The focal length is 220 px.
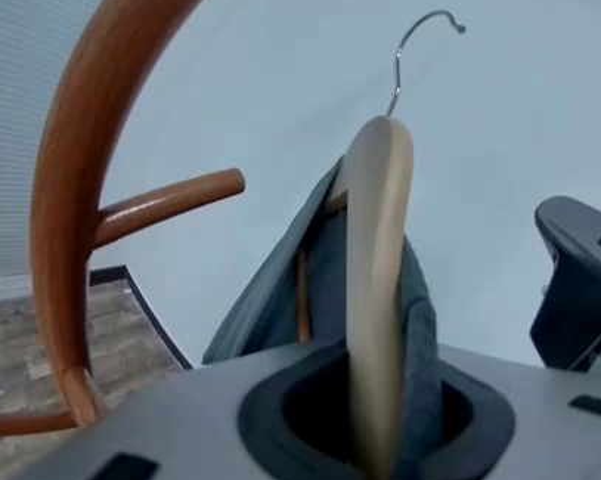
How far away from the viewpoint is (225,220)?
2.087 ft

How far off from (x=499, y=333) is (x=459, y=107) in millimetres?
535

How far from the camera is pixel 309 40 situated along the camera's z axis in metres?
0.485

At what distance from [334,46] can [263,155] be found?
0.344 metres

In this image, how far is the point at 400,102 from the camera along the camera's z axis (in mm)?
406

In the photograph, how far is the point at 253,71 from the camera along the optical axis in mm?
567

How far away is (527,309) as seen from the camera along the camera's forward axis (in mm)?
322

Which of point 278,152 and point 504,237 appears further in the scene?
point 278,152

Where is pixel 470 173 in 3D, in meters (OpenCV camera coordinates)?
(0.346, -0.139, 0.358)

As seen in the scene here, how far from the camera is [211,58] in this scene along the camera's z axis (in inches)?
25.05

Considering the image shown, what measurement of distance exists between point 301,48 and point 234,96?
24.0cm

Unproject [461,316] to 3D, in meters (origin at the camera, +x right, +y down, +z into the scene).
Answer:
(0.347, 0.183, 0.398)

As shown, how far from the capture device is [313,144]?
50.7cm

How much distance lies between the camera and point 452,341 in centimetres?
41.2

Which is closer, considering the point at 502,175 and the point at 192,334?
the point at 502,175

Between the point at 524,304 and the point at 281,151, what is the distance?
2.283 ft

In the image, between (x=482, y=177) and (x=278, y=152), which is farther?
(x=278, y=152)
